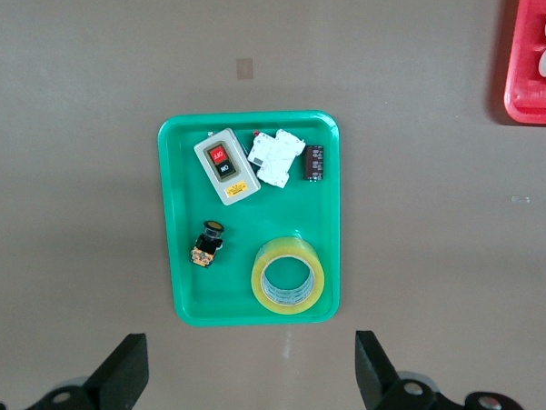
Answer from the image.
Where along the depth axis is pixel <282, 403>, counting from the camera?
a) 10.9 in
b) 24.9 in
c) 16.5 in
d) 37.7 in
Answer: b
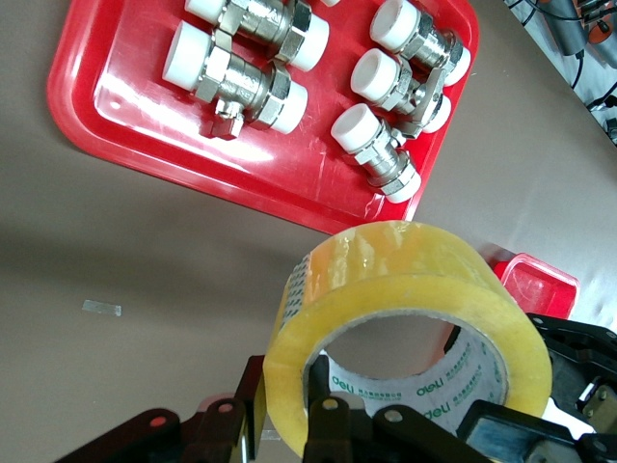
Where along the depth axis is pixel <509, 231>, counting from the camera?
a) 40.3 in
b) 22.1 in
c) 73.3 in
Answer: b
